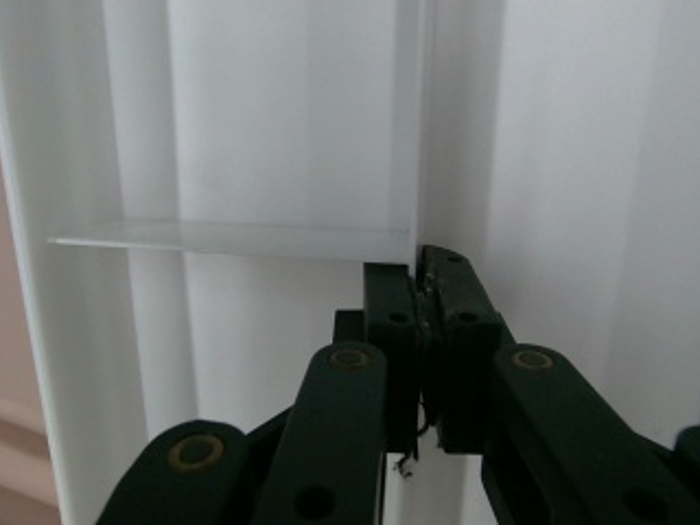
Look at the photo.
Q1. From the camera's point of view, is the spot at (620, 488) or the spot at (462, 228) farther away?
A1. The spot at (462, 228)

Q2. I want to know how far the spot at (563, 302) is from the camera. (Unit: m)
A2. 0.153 m

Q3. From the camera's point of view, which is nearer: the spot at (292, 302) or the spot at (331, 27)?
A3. The spot at (331, 27)

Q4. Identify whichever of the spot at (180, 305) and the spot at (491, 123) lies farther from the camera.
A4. The spot at (180, 305)

